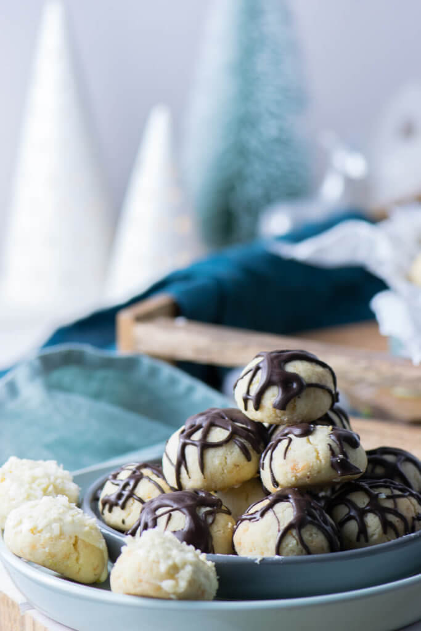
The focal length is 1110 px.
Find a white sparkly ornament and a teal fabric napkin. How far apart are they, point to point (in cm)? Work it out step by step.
White sparkly ornament: at (151, 216), depth ≈ 92.7 cm
Teal fabric napkin: at (249, 295), depth ≈ 76.3 cm
Gap in the image plane ≈ 10.3 cm
Depth gap = 92.7 − 76.3 = 16.4 cm
Distance = √(gap in the image plane² + depth gap²) = √(10.3² + 16.4²) = 19.4 cm
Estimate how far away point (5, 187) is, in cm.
107.6
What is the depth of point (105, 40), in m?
1.13
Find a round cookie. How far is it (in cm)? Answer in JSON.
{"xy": [189, 521], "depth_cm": 40.7}
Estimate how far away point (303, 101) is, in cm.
102.1
